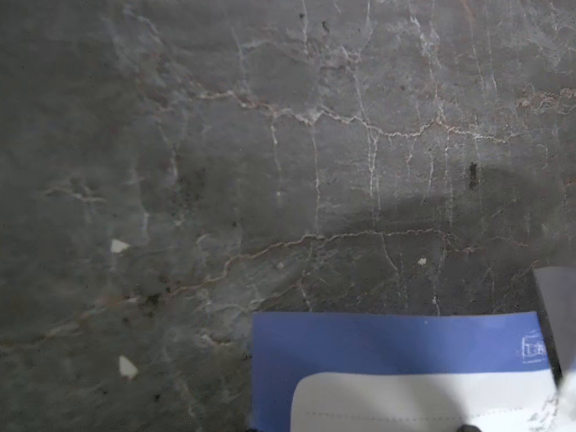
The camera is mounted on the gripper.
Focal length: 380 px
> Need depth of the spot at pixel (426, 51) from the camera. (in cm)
12.4
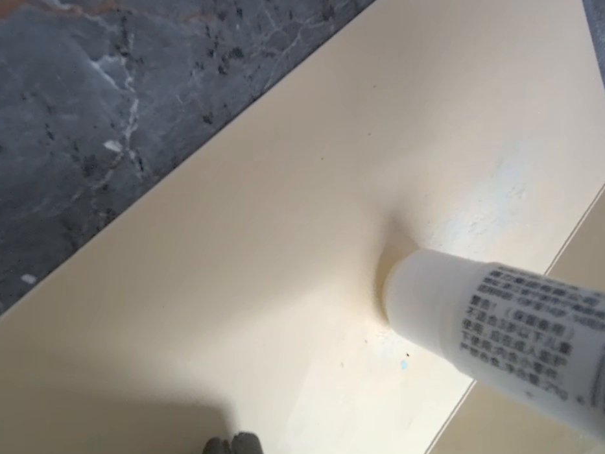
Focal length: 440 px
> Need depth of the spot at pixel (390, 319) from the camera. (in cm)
12.1
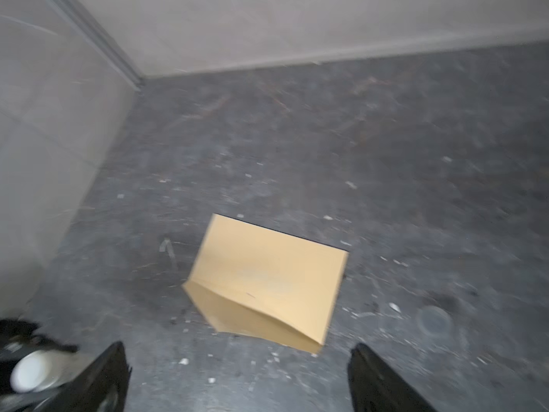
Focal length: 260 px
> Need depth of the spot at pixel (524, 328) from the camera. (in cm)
26.6
